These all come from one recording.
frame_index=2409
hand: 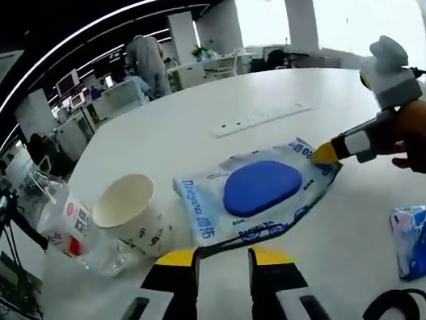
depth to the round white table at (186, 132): 41 cm
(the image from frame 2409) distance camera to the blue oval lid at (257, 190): 21 cm
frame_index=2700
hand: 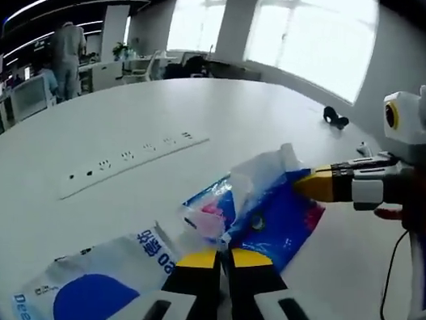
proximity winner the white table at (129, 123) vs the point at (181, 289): The point at (181, 289)
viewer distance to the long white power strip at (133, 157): 26 cm
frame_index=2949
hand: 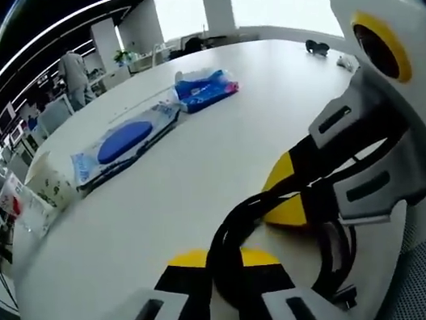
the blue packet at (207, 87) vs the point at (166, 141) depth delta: 9 cm
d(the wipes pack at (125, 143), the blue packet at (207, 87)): 20 cm
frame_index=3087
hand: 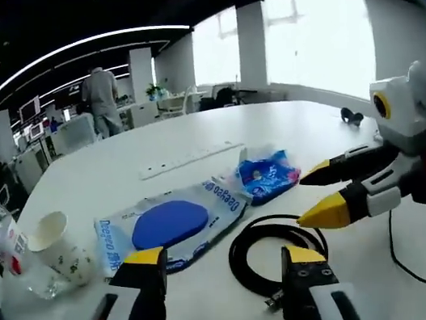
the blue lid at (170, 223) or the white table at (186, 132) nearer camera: The blue lid
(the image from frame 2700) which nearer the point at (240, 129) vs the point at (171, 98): The point at (240, 129)
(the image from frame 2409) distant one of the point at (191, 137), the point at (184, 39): The point at (184, 39)
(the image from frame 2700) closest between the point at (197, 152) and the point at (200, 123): The point at (197, 152)
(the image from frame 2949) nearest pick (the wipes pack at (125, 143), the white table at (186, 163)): The white table
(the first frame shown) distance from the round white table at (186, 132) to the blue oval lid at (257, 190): 26 cm
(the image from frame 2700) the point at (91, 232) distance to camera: 14 cm
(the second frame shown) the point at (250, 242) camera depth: 12 cm
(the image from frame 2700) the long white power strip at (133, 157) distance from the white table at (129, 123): 13 cm
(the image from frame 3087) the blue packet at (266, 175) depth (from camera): 30 cm
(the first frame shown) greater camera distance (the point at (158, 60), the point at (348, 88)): The point at (158, 60)
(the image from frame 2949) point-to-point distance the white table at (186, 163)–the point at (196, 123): 9 cm
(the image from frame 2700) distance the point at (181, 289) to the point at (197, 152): 25 cm
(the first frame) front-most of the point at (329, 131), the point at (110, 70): The point at (329, 131)
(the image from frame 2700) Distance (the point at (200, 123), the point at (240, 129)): 10 cm
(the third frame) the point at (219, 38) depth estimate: 218 cm
